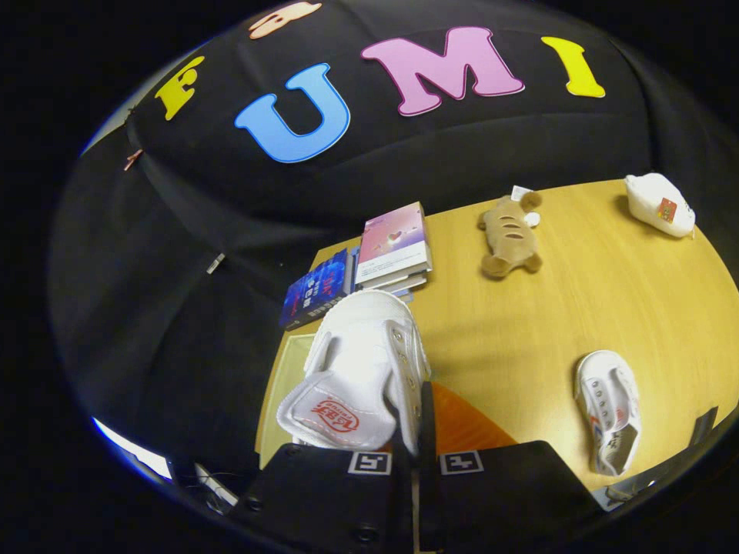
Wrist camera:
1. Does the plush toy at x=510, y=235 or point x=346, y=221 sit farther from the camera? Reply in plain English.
That would be point x=346, y=221.
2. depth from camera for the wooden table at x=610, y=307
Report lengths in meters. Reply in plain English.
0.268 meters.
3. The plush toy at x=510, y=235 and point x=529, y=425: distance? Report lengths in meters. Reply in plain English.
Roughly 0.386 meters in a straight line.
